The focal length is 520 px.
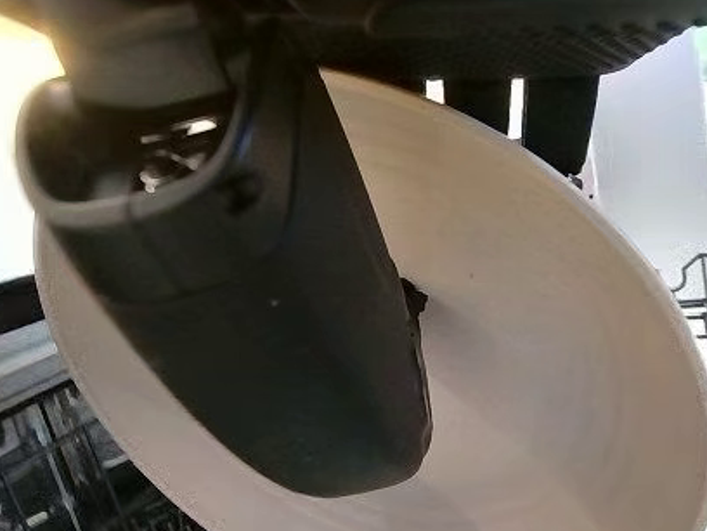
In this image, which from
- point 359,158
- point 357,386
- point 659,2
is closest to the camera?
point 659,2

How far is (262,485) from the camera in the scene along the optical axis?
17.5 centimetres

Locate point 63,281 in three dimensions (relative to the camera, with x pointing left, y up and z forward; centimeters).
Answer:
(7.2, -0.4, 14.1)

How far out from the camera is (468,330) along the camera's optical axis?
13.1cm

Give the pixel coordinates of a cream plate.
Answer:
[558, 427]

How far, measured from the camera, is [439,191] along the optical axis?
99 millimetres

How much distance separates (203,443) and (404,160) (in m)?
0.121

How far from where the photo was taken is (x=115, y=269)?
5.7 cm

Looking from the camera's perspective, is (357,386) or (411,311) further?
(411,311)

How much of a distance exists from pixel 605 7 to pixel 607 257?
0.152ft

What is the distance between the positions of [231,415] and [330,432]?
0.54 inches

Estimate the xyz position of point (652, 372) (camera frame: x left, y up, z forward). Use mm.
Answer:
(-60, -22, 99)

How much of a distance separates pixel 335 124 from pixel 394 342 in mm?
31

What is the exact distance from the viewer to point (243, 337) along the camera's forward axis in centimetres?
6.2

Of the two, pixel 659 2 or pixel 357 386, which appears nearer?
pixel 659 2

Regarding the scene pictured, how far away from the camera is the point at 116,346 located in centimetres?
15.5

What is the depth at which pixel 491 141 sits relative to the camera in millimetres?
82

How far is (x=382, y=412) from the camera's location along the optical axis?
0.075m
